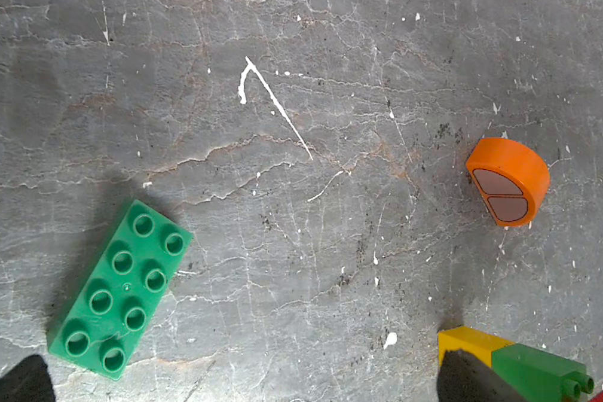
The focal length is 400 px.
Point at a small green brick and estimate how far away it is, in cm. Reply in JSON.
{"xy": [97, 335], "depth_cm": 16.2}
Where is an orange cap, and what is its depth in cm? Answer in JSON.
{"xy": [507, 168], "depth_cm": 29.7}
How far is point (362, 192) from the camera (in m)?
0.263
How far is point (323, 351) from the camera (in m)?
0.239
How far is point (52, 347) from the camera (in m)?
0.156
